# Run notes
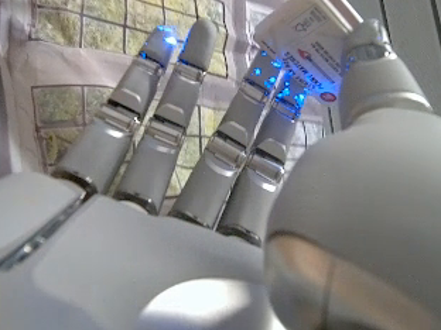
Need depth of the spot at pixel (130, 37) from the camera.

51 cm

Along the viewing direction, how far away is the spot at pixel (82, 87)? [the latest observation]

45 cm

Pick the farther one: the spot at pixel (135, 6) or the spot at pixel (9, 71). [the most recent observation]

the spot at pixel (135, 6)

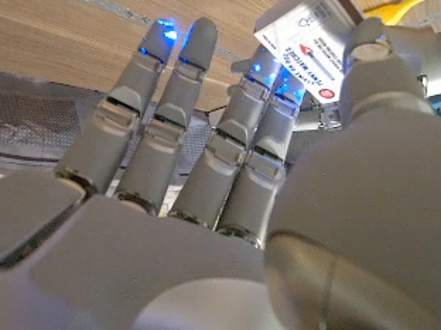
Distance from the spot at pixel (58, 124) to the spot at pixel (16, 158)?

9 cm

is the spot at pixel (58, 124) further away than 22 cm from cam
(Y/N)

Y

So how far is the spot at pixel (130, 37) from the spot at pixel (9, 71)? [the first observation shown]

19 cm

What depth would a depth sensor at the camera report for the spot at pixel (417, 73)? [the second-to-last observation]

123 cm

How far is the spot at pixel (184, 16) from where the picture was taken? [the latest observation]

41 cm

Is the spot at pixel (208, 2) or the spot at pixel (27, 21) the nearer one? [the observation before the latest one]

the spot at pixel (27, 21)

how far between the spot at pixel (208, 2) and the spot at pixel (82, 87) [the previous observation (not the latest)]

31 cm

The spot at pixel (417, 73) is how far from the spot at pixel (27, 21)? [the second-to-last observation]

132 cm

